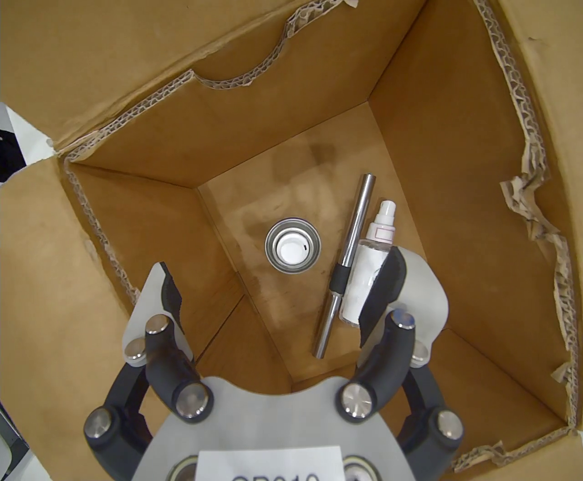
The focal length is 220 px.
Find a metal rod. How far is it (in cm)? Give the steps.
Position in the image: (340, 273)
Endpoints: (316, 357), (370, 173)
Apparent size = sqrt((370 - 316)^2 + (357 - 173)^2) = 192 px
True size: about 22.9 cm
Distance = focal length * true size / apparent size = 220 * 22.9 / 192 = 26.2 cm
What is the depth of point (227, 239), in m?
0.269
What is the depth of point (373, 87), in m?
0.209
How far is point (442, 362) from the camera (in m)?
0.226
